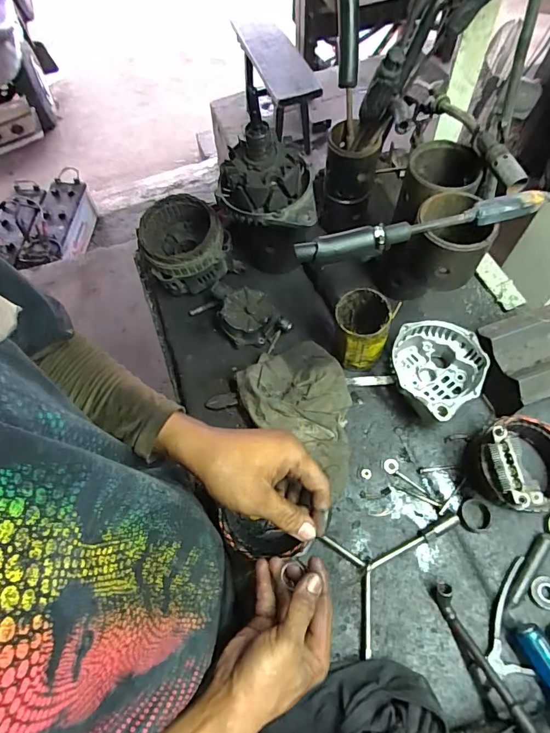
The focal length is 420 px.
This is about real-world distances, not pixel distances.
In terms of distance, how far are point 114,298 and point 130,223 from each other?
0.59 meters

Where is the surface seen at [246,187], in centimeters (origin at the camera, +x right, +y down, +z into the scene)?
(-3.9, -24.7, 58.4)

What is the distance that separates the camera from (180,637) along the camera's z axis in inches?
14.66

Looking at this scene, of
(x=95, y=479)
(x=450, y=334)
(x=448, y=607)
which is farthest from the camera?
(x=450, y=334)

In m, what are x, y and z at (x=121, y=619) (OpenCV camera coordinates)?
(-0.106, 0.174, 0.292)

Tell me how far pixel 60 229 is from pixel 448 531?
218.0 cm

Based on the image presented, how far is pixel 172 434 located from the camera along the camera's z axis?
0.37m

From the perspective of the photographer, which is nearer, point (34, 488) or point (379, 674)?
point (34, 488)

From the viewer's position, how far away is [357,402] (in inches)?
24.91

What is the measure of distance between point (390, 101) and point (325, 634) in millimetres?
604

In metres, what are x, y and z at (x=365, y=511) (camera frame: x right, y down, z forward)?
(0.120, 0.194, 0.566)

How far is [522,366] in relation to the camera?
0.56m

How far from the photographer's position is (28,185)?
86.22 inches

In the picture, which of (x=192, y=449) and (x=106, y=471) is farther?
(x=192, y=449)

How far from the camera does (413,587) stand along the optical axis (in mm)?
523

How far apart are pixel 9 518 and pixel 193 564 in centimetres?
19.2

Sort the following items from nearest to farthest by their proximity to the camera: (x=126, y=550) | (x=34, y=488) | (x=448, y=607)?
(x=34, y=488) < (x=126, y=550) < (x=448, y=607)

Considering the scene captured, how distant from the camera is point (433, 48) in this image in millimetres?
548

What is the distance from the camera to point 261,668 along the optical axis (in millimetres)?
353

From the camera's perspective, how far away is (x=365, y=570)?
524mm

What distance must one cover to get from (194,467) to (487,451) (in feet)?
1.16

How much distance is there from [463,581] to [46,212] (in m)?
2.34

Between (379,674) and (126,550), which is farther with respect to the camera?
(379,674)
